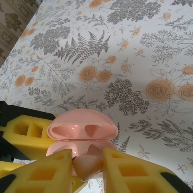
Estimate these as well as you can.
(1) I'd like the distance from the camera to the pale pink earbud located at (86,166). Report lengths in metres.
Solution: Around 0.087 metres
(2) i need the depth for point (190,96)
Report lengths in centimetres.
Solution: Around 23.5 centimetres
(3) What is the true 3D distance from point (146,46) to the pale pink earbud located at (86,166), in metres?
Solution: Around 0.275 metres
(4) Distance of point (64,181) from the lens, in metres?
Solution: Around 0.062 metres
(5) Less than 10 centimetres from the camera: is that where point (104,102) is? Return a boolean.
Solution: False
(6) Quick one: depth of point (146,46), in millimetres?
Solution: Around 305 millimetres
